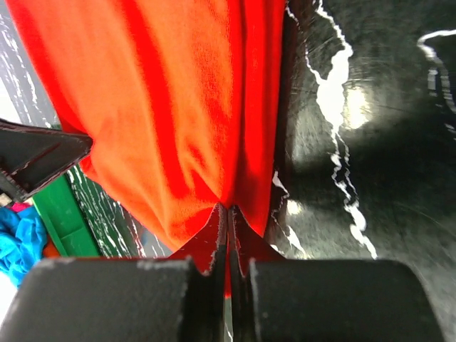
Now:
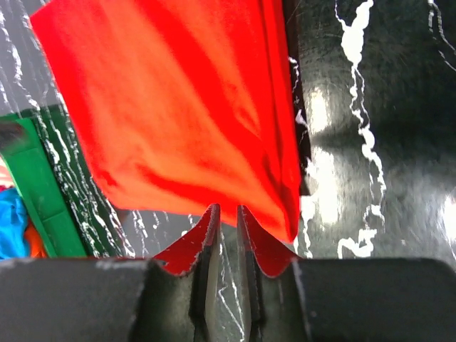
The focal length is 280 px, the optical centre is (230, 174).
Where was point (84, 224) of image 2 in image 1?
[100, 241]
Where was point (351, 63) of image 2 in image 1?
[331, 126]
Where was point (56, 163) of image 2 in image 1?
[72, 182]
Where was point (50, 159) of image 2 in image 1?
[68, 178]
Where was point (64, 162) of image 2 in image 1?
[78, 182]
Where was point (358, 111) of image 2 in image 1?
[342, 184]
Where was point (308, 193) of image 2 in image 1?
hidden
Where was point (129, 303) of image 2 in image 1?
on the gripper
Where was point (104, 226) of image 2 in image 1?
[115, 247]
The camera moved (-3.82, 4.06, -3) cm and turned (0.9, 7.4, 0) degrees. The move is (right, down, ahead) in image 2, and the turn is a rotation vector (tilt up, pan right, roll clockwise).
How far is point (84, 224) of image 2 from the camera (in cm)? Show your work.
In image 1: (100, 241)
Lens distortion: small
Corrected for the turn = (100, 241) rotated by (-0.9, -7.4, 0) degrees = (52, 251)
Shift in x = 52 − 84 = -32 px
Pixels from centre = 52 − 230 = -178 px
Depth = (focal length × move right − pixels from centre × move ahead) ÷ shift = (280 × (-3.82) − (-178) × (-3)) ÷ (-32) = (-1069.6 − 534) ÷ (-32) = -1603.6 ÷ (-32) = 50.1 cm
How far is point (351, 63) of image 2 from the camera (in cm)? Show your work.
In image 1: (331, 126)
Lens distortion: small
Corrected for the turn = (331, 126) rotated by (-0.9, -7.4, 0) degrees = (292, 132)
Shift in y = 132 − 63 = 69 px
Pixels from centre = 132 − 174 = -42 px
Depth = (focal length × move down − pixels from centre × move ahead) ÷ shift = (280 × 4.06 − (-42) × (-3)) ÷ 69 = (1136.8 − 126) ÷ 69 = 1010.8 ÷ 69 = 14.6 cm
